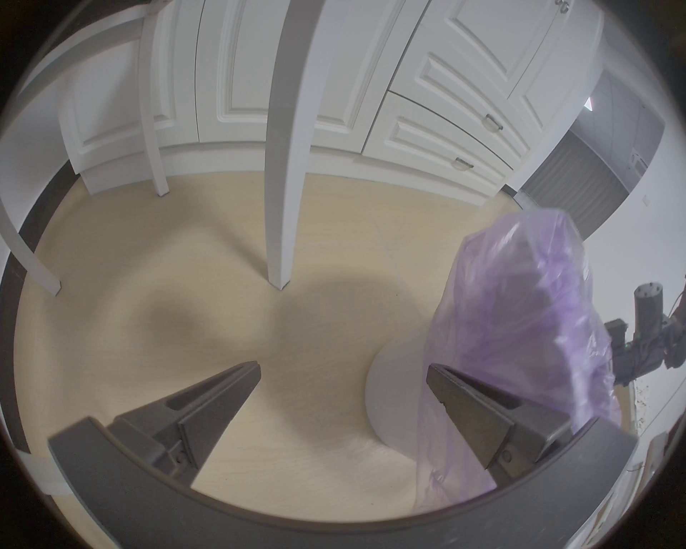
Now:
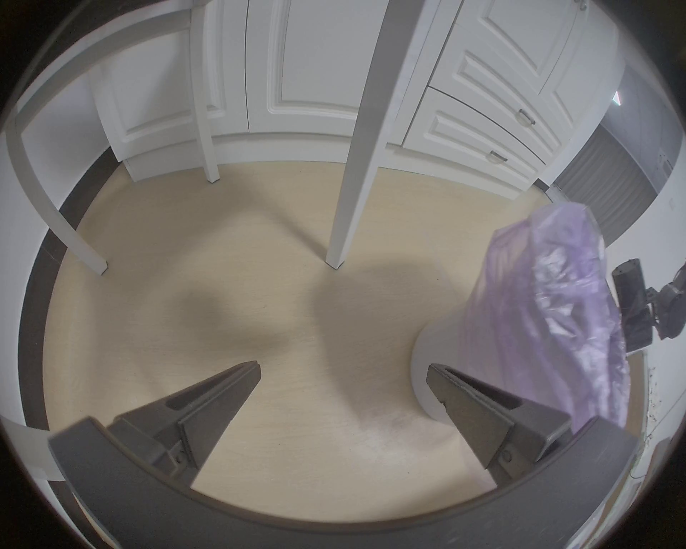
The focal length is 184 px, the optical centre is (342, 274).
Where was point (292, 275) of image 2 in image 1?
[233, 298]
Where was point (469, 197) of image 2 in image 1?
[433, 204]
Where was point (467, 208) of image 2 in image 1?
[431, 216]
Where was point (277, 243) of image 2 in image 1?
[220, 262]
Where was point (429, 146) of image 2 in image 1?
[390, 154]
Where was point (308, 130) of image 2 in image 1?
[261, 138]
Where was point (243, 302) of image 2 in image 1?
[182, 329]
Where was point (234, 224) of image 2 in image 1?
[178, 242]
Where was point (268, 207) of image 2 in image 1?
[213, 222]
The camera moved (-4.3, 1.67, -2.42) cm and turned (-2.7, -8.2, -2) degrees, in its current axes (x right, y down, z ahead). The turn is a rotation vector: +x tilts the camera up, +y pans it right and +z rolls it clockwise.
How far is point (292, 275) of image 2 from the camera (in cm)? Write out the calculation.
Same point in image 1: (233, 298)
Lens distortion: too large to triangulate
Depth by eye ≈ 28.9 cm
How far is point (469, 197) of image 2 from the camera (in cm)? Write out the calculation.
Same point in image 1: (433, 204)
Lens distortion: too large to triangulate
Depth by eye ≈ 57.0 cm
